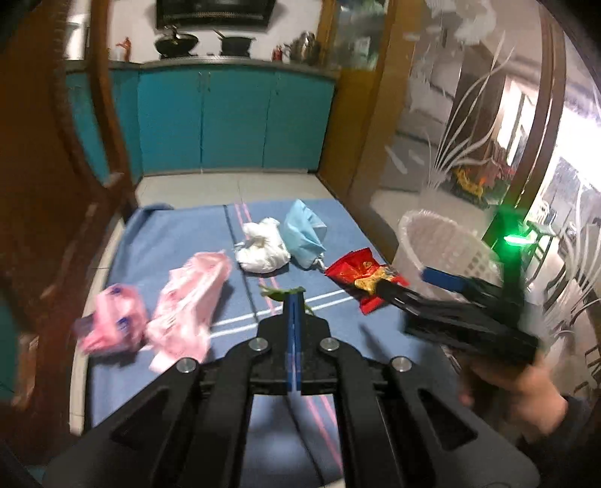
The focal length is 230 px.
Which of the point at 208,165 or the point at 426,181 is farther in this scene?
the point at 208,165

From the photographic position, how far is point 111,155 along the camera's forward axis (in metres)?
0.249

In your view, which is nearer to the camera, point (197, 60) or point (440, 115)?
point (440, 115)

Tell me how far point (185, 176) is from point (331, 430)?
155.9cm

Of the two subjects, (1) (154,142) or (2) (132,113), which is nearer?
(2) (132,113)

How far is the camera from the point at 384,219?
1054 mm

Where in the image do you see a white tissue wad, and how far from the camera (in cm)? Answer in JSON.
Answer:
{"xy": [263, 248], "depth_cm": 28.7}

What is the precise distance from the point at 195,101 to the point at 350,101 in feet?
3.082

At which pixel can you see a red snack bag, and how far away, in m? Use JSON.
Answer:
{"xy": [356, 274], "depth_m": 0.289}

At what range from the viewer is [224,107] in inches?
47.12

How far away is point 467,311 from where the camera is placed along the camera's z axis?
118 mm

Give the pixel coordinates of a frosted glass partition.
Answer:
(468, 131)

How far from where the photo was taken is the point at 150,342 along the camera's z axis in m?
0.181

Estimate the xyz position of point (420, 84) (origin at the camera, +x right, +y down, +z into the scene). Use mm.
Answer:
(540, -656, 682)

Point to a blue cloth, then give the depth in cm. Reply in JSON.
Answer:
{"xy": [180, 239], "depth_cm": 31.8}

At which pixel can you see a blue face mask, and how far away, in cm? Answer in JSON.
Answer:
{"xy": [306, 235], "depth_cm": 29.0}

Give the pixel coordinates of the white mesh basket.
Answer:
(435, 239)

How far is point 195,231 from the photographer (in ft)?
1.108

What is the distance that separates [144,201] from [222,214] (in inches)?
41.39

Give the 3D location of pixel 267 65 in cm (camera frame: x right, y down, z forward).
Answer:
(-14.3, -105.2, 107.7)

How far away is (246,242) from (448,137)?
31.62 inches

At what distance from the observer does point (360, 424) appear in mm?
43

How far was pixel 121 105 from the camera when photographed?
764mm
